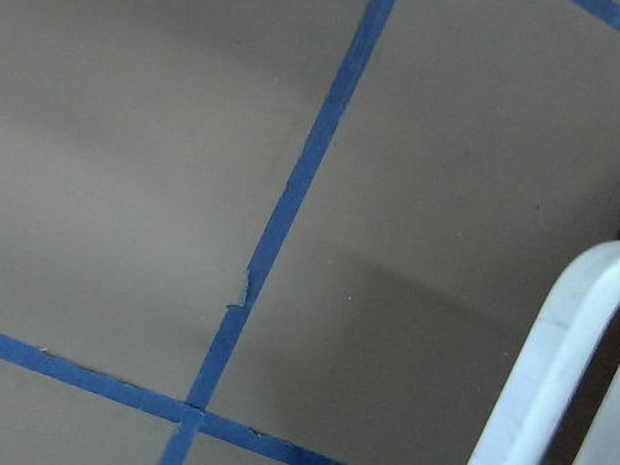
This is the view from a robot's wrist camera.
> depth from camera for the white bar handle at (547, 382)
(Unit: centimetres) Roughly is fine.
About 15 centimetres
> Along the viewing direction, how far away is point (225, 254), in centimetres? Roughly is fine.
About 27 centimetres
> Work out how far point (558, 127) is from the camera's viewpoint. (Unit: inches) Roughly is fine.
About 12 inches
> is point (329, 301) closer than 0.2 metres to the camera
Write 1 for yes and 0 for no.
0
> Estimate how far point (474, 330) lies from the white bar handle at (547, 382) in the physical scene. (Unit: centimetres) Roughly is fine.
About 16 centimetres
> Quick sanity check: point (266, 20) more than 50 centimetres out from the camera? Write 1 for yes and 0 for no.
0
